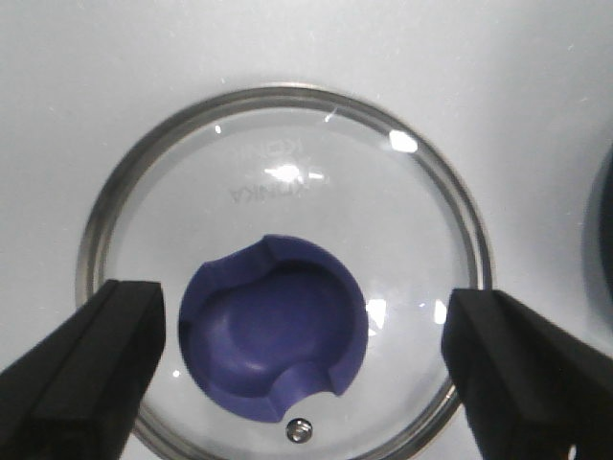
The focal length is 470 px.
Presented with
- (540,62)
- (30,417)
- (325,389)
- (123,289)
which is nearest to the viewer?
(30,417)

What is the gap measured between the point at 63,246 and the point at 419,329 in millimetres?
162

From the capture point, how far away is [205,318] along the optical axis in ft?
0.501

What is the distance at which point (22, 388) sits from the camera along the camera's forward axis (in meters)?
0.072

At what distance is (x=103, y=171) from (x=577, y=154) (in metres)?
0.206

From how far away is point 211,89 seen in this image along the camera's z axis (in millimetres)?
206

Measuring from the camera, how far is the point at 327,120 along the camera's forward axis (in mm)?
205

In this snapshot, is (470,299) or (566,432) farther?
(470,299)

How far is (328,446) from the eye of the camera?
0.694 feet

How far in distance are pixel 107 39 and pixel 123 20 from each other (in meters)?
0.011

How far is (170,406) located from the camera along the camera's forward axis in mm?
210

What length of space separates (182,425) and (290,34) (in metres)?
0.179

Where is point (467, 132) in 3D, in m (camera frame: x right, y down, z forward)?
(0.069, -0.033, 0.204)

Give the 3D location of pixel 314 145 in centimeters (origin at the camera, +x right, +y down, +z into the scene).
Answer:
(0.3, -2.8, 20.6)

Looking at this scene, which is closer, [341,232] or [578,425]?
[578,425]

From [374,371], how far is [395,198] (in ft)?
0.253

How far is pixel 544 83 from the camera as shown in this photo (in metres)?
0.202

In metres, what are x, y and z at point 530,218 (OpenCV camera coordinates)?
(0.097, 0.004, 0.205)

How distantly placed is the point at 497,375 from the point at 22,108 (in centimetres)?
21.6

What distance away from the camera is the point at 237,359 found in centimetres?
15.6

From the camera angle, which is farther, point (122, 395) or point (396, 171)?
point (396, 171)

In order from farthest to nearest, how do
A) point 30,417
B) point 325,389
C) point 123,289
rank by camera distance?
1. point 325,389
2. point 123,289
3. point 30,417

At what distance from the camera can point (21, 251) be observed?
21.2 cm
